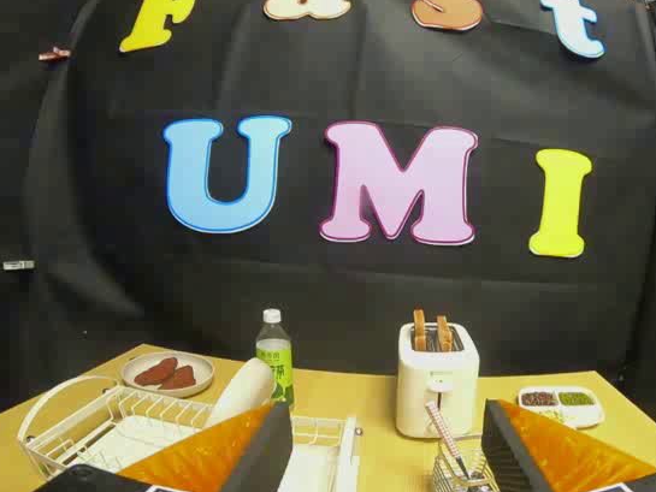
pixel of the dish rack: x=120, y=433
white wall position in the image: can't see any white wall
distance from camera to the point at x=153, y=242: 934 millimetres
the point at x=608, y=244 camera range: 817 millimetres
